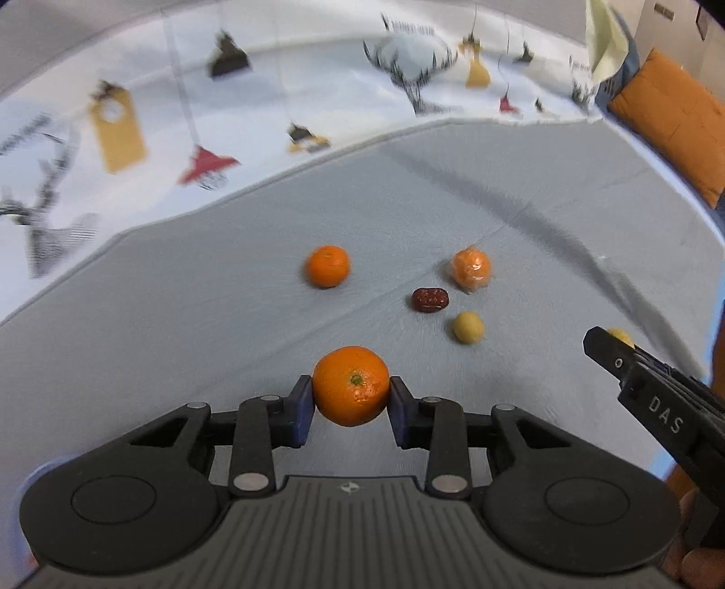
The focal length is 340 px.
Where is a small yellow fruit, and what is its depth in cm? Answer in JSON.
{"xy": [469, 330], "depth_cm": 26.6}
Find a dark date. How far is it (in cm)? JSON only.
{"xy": [426, 299], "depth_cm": 28.4}
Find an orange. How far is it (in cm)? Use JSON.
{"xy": [351, 379], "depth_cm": 12.5}
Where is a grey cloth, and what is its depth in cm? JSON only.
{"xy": [197, 305], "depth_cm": 27.8}
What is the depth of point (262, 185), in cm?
37.2
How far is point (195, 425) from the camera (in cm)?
8.0
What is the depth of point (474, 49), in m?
0.478
